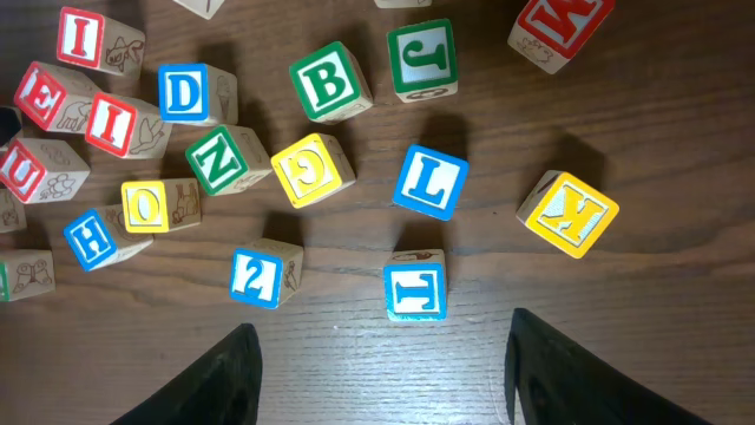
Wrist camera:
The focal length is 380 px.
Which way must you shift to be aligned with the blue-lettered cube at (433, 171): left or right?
right
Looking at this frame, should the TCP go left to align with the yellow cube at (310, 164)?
yes
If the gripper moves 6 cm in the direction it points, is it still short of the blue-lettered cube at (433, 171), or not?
yes
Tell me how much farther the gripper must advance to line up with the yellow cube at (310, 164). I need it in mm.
115 mm
